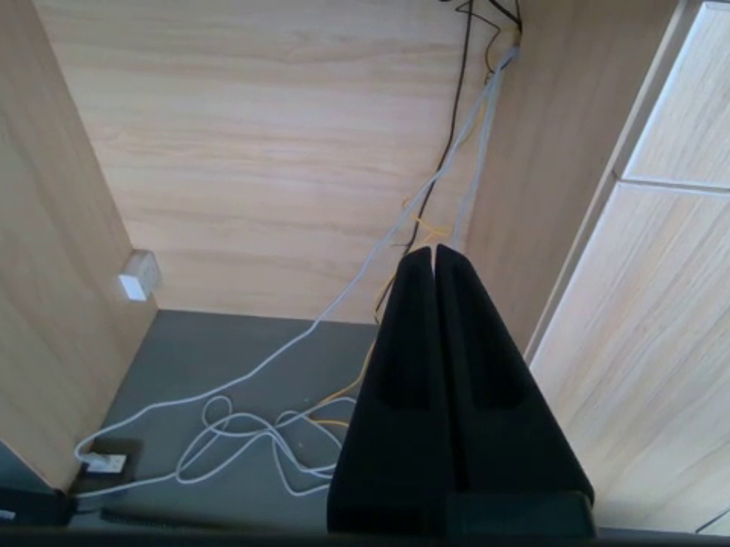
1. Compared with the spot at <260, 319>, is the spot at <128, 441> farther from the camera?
No
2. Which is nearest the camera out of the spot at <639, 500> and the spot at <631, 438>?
The spot at <631, 438>
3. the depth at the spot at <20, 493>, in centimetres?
97.9 centimetres
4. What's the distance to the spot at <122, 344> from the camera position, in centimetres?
115.8 centimetres
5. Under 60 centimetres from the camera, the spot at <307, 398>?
No
